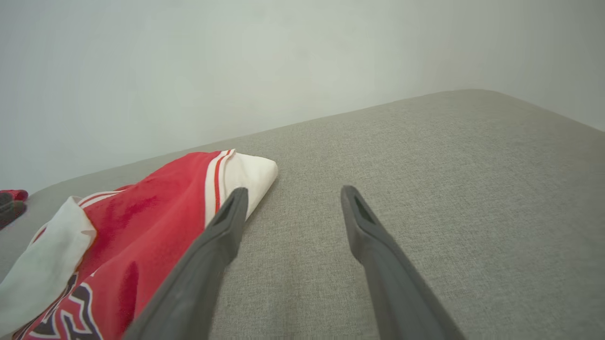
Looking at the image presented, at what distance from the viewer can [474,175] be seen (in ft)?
0.71

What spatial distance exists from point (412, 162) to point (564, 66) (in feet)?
2.06

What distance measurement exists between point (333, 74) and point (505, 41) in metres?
0.39

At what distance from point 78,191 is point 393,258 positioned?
0.53m

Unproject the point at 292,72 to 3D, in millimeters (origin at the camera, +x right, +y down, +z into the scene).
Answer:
(-30, -270, 538)

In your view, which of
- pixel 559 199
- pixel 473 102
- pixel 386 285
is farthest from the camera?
pixel 473 102

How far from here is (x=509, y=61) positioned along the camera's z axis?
1.708 feet

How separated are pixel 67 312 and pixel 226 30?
548 millimetres

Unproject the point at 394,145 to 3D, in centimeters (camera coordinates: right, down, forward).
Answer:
(10.9, -5.2, 28.4)

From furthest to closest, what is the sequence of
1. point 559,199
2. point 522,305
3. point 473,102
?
point 473,102
point 559,199
point 522,305

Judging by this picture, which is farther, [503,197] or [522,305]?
[503,197]

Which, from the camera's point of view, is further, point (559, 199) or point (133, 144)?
point (133, 144)

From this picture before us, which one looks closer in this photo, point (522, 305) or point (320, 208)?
point (522, 305)

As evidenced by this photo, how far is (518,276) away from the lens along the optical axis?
0.474 feet

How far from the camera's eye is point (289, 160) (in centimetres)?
30.6

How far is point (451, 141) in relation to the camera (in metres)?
0.27

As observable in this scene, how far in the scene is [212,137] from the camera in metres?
0.62

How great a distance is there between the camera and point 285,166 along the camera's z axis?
29.5cm

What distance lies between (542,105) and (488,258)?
0.68 metres

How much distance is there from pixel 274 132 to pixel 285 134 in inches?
1.29

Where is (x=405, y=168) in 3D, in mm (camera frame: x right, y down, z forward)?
(105, -20, 245)

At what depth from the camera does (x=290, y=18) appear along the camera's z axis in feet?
1.58

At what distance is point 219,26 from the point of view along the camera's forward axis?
48.7cm
